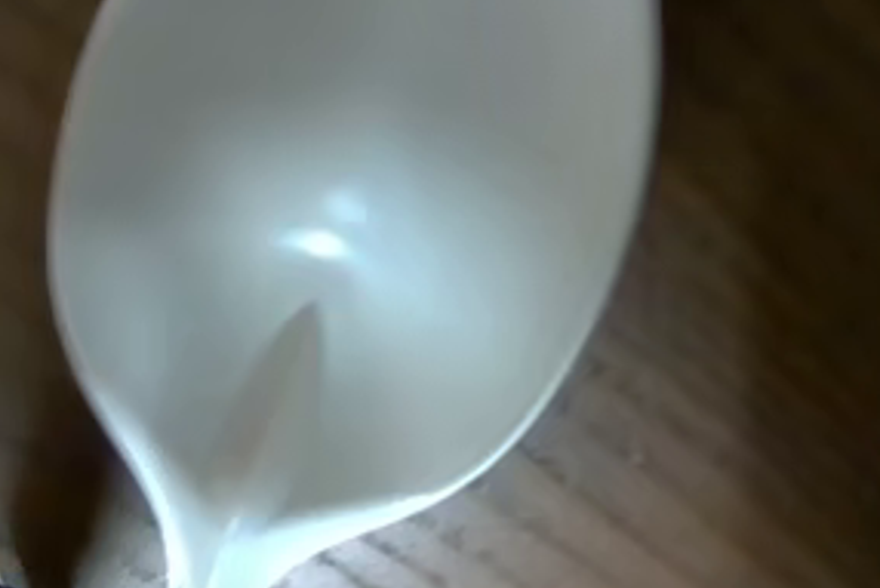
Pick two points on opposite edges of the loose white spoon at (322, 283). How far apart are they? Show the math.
Physical span ≈ 4.0 cm
Edges: (50, 283), (613, 283)
Span in the image = 613 − 50 = 563 px
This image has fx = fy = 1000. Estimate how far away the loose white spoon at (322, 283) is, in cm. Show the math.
Distance from the camera = focal length × physical span ÷ span in the image = 1000 × 4.0 ÷ 563 = 7.1 cm
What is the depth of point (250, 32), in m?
0.064
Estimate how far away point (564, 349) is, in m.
0.073
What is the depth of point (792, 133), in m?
0.074
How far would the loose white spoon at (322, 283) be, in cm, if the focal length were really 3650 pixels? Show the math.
Distance from the camera = focal length × physical span ÷ span in the image = 3650 × 4.0 ÷ 563 = 25.9 cm
